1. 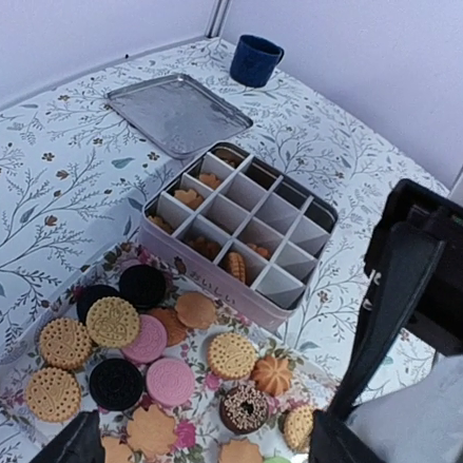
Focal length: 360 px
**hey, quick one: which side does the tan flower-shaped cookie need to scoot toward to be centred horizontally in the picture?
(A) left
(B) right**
B

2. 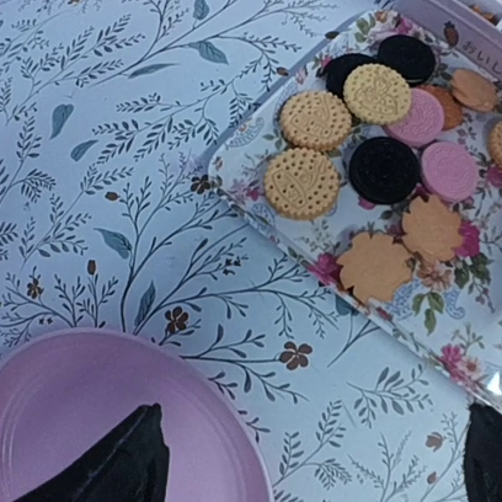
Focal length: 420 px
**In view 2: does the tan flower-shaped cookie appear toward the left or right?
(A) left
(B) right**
B

